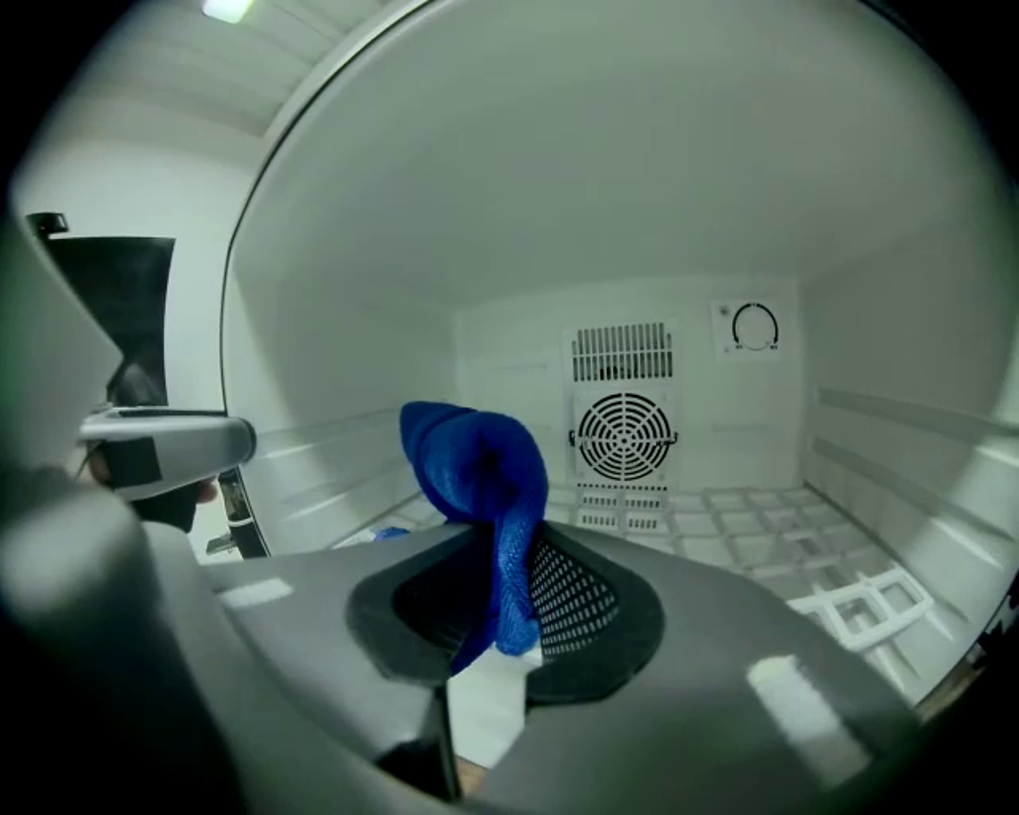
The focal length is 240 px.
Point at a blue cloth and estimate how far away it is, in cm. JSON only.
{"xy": [475, 462], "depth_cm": 9.3}
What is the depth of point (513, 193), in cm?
8.8
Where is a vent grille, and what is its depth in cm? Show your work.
Position in the image: (616, 352)
Endpoints: (620, 326), (623, 379)
Span in the image = √((623 - 620)² + (379 - 326)²) = 53 px
Physical span ≈ 4.7 cm
Distance from the camera = focal length × physical span / span in the image = 240 × 4.7 / 53 = 21.3 cm
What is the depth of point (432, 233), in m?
0.11
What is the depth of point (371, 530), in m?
0.16
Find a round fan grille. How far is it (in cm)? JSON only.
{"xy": [624, 436], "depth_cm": 19.7}
